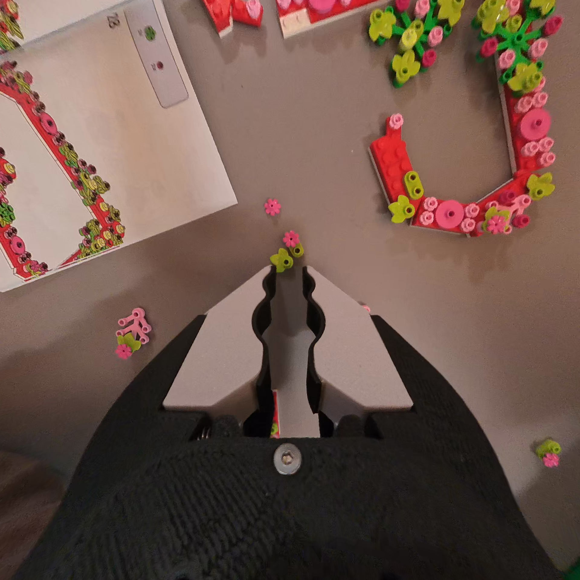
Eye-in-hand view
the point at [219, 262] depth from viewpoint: 0.159 m
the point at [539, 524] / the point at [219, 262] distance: 0.303 m
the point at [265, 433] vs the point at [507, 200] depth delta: 0.027 m
